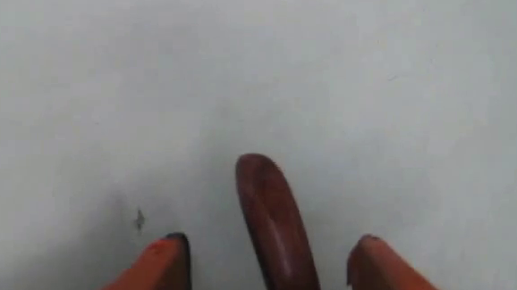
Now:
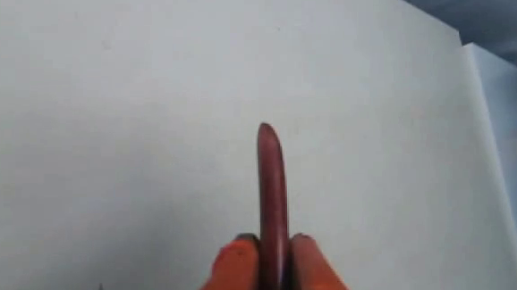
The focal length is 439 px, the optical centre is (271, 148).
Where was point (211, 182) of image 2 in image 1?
[270, 61]
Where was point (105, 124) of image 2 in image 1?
out of view
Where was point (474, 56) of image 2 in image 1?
out of view
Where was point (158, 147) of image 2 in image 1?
[188, 20]
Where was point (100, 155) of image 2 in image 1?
[104, 39]
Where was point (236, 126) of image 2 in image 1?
out of view
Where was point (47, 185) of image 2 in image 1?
[34, 85]
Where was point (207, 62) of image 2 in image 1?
out of view
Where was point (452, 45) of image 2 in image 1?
out of view
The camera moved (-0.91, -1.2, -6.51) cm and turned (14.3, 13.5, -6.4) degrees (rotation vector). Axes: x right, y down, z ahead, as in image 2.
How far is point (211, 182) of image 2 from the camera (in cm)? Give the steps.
Match in image 1: (270, 61)
Lens distortion: small
Without the rotation = (270, 61) rotated by (-14.3, -13.5, 6.4) degrees = (169, 166)
Shift in x = 169 - 211 = -42 px
Pixels from centre = 169 - 271 = -102 px
Depth = (focal length * move right - pixels from centre * move ahead) / shift = (439 * (-0.91) - (-102) * (-6.51)) / (-42) = (-399.49 - 664.02) / (-42) = -1063.51 / (-42) = 25.3 cm
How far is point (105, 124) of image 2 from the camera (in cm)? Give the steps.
Match in image 1: out of view, so can't triangulate
Estimated depth ~ 20.8 cm
